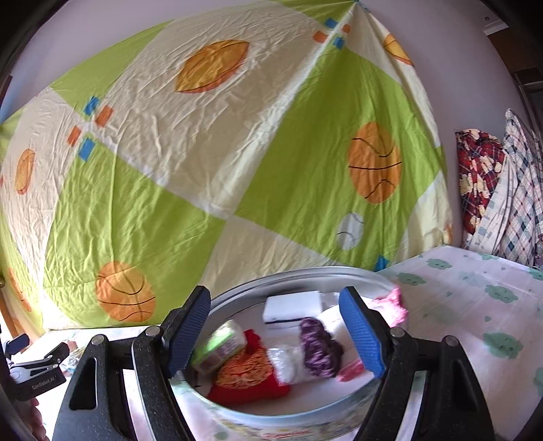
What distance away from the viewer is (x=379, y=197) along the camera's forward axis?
376 mm

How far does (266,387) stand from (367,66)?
59.2 cm

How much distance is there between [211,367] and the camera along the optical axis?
0.635 feet

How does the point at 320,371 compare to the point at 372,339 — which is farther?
the point at 320,371

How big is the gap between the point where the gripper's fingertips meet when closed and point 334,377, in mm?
129

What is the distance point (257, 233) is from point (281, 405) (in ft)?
0.894

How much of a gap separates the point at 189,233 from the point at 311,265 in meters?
0.227

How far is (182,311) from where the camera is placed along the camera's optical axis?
8.5 cm

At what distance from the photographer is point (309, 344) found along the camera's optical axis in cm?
16.3

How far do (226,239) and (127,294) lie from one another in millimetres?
234

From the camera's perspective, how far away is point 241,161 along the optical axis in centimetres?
31.7

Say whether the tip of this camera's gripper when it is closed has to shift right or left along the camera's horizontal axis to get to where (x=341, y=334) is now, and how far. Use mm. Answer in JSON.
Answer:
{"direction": "right", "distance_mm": 72}

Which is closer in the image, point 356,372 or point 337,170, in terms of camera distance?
point 356,372

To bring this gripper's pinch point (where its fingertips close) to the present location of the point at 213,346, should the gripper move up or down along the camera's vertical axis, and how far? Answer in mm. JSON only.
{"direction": "down", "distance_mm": 88}

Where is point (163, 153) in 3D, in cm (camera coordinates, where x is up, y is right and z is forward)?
(13.0, -18.0, 28.9)

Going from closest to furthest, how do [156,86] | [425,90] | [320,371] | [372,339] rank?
[372,339] < [320,371] < [156,86] < [425,90]

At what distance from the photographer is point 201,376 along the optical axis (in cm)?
18.3

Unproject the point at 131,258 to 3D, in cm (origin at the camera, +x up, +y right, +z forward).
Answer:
(-4.4, -25.2, 30.5)

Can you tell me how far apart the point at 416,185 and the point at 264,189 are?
0.337m

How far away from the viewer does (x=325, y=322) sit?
0.767 feet

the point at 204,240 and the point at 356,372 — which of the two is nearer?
the point at 356,372

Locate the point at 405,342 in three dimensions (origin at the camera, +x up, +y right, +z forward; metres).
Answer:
(-0.043, 0.052, 0.061)

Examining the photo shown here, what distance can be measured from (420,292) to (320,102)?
1.242 feet

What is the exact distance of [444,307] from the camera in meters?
0.211

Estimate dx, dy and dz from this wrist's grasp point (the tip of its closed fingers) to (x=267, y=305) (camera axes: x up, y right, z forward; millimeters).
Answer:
(-77, -11, 189)

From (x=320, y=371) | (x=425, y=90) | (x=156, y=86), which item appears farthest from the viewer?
(x=425, y=90)

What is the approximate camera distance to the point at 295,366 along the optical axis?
0.174 metres
